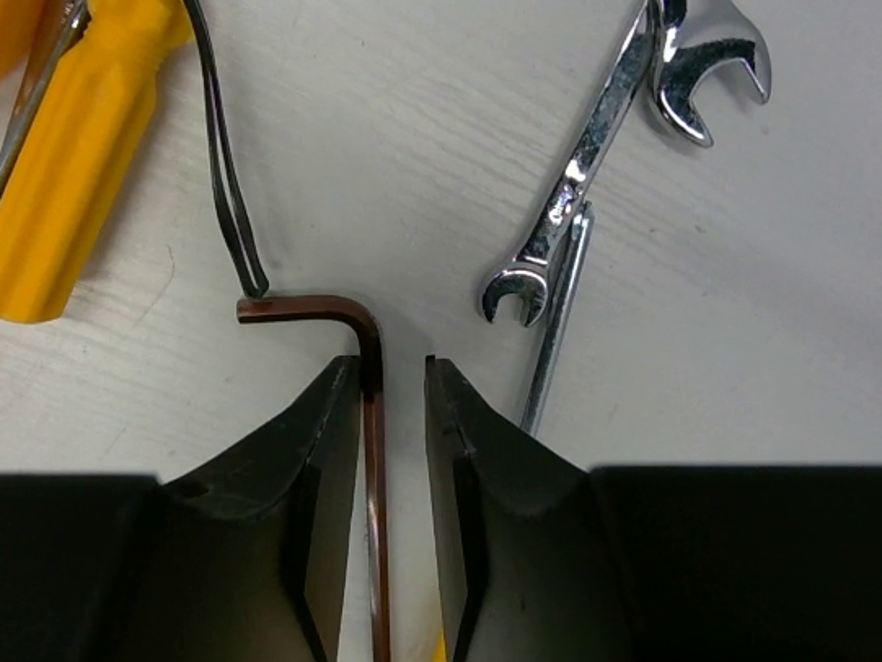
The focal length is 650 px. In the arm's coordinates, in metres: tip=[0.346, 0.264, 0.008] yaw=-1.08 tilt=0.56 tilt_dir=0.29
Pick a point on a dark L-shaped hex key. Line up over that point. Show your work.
Dark L-shaped hex key: pixel (348, 313)
Spot straight below the gripper: (389, 367)
Gap right in the image ~ -0.009 m
Gap up in the image ~ 0.014 m
Image right, in the arm's axes = (cos(yaw), sin(yaw)) = (cos(-1.08), sin(-1.08)) = (0.471, -0.882)
Image up, in the arm's axes = (-sin(yaw), cos(yaw)) = (0.882, 0.471)
Move = gap right * image right + gap up * image up = -0.009 * (0.471, -0.882) + 0.014 * (0.882, 0.471) = (0.008, 0.015) m
New position = tip + move = (0.346, 0.264) + (0.008, 0.015) = (0.354, 0.279) m
Length of the move = sqrt(0.008**2 + 0.015**2) = 0.017 m
Already lined up (within 0.02 m)? 0.017 < 0.02, so yes
